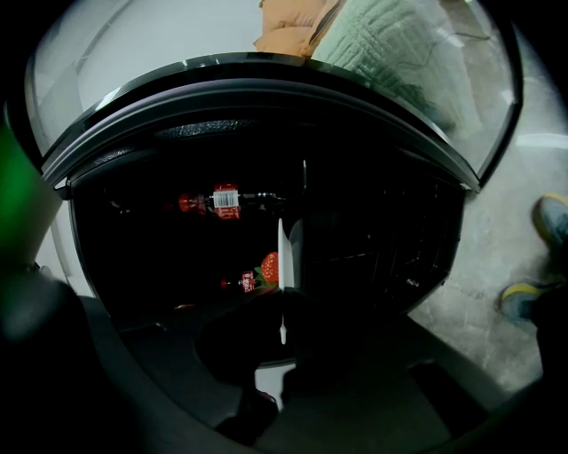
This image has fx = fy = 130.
How far is point <229, 192> from where the picture was taken in centimeters? Reply in plain English.
Answer: Point <229, 192> sits 15.5 centimeters from the camera.
Checking: how far is point <254, 283> from my camera right now in centimeters? Reply in plain English.
Answer: From where the picture was taken, point <254, 283> is about 31.1 centimeters away.
Find the distance between point <248, 270> and the camera. (Unit: centimeters) Reply in plain English.
Answer: Point <248, 270> has a depth from the camera of 33.7 centimeters.
